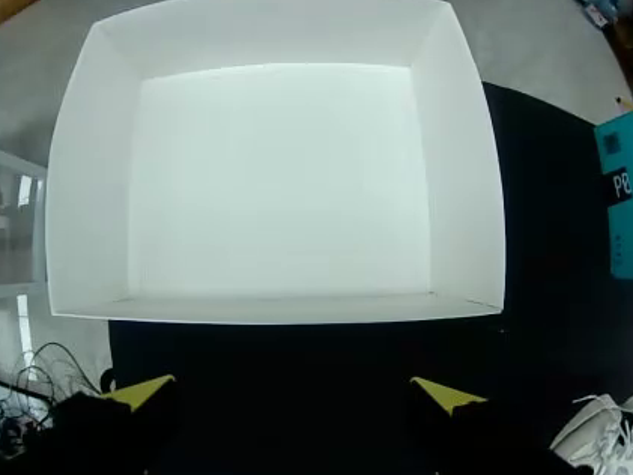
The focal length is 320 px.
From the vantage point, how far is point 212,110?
35.6cm

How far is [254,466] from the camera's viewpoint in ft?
1.061

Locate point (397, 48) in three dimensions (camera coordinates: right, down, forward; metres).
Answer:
(0.105, -0.239, 0.339)

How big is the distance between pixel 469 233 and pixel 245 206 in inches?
9.33

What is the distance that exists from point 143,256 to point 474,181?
0.363m

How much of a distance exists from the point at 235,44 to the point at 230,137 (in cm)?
12.1

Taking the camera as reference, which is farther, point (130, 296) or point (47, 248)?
point (130, 296)

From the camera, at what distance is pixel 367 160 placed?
0.363 metres

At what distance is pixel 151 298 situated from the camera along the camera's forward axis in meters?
0.329

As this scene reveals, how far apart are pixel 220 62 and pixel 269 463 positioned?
20.54 inches

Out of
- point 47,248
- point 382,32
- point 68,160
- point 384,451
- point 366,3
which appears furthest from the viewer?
point 384,451

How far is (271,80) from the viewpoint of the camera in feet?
1.195

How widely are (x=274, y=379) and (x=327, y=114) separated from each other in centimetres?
32.0

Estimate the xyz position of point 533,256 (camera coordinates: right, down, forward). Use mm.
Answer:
(311, 18, 376)

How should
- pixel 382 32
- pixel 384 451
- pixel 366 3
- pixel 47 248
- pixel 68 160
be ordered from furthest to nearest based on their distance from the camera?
pixel 384 451 → pixel 382 32 → pixel 366 3 → pixel 68 160 → pixel 47 248

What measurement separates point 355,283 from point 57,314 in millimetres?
303

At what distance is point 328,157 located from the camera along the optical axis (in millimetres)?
360

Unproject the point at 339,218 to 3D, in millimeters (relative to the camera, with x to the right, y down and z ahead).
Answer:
(25, -21, 355)

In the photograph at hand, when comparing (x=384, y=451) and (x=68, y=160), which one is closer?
(x=68, y=160)

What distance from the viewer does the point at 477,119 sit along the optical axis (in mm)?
243

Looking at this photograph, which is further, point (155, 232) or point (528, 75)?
point (528, 75)

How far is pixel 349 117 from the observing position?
366mm

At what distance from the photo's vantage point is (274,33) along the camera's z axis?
313 mm
